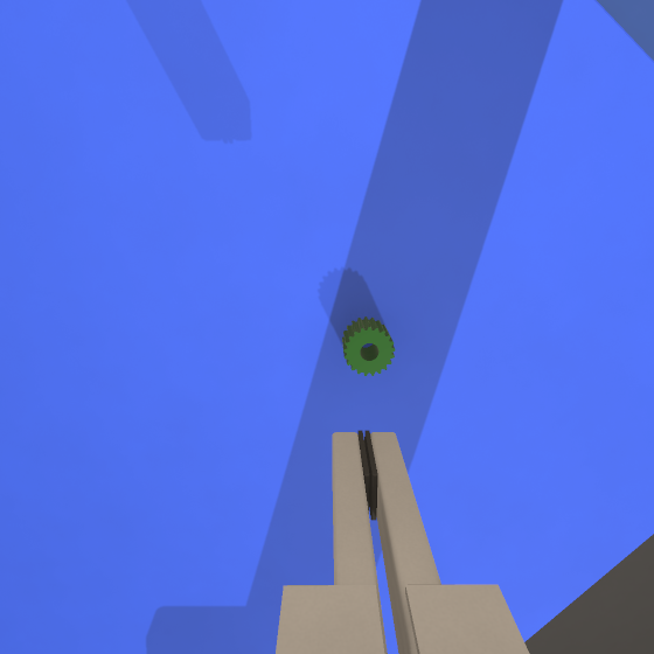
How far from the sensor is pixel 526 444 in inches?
10.59

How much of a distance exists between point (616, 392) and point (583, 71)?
0.183 metres

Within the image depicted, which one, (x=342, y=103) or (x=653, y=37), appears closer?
(x=342, y=103)

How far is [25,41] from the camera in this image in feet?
0.683

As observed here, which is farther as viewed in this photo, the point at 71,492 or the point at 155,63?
the point at 71,492

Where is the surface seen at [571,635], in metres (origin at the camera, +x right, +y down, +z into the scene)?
(0.900, 1.136, 1.544)

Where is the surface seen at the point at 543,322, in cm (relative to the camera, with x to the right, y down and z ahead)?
(12.8, -0.2, 24.7)

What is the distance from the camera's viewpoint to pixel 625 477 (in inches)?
10.85

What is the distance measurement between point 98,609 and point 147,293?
24.1cm

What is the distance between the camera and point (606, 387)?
0.848 ft

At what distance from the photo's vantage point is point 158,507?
0.282 metres

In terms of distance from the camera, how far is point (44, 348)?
0.824 ft

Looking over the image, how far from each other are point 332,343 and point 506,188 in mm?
129

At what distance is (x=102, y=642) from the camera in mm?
314

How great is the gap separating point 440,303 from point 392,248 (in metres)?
0.043

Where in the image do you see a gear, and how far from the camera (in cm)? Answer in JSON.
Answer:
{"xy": [369, 354], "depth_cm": 23.9}

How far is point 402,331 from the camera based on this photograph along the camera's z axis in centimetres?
24.9

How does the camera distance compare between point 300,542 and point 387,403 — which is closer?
point 387,403
